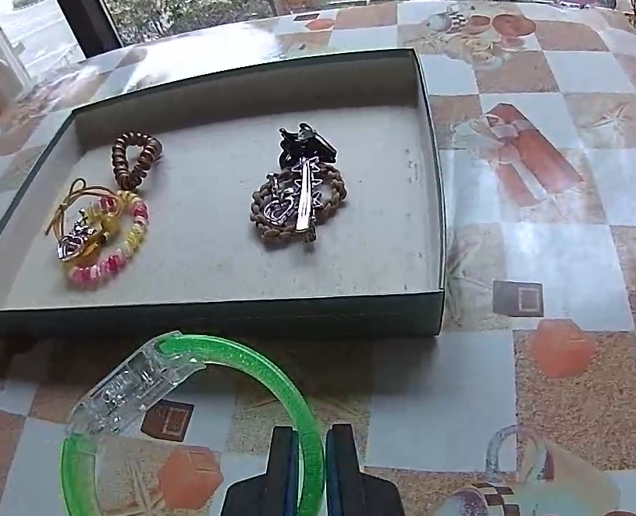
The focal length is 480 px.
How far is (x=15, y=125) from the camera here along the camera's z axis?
472 mm

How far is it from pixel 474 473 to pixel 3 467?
0.24 m

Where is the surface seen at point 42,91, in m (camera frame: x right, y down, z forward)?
(-0.346, -0.225, 0.516)

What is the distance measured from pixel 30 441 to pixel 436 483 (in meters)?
0.21

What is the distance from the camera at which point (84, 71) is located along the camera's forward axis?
0.52 metres

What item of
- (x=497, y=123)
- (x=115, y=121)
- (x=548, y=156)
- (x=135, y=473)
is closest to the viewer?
(x=135, y=473)

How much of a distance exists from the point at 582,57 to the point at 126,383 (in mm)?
399

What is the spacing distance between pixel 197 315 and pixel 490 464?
5.59 inches

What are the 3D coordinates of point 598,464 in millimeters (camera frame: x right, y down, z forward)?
(115, 79, 157)

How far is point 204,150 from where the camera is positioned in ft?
1.09

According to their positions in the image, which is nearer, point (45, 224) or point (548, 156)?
point (548, 156)

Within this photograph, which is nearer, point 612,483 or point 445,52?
point 612,483

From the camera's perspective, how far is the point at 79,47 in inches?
46.43

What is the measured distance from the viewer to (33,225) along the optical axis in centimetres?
32.0

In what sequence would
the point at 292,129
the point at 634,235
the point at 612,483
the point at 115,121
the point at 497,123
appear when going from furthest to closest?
1. the point at 115,121
2. the point at 292,129
3. the point at 497,123
4. the point at 634,235
5. the point at 612,483

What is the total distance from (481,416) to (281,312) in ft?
0.32

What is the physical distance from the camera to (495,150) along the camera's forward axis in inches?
11.10

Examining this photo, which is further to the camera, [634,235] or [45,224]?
[45,224]

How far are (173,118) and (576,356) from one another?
326 mm

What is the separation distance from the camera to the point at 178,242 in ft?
0.91

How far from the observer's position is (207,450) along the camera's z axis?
19.8 cm

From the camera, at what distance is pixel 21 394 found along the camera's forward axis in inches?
9.26

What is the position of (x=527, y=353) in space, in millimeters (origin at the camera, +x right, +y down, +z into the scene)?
(93, 40, 196)
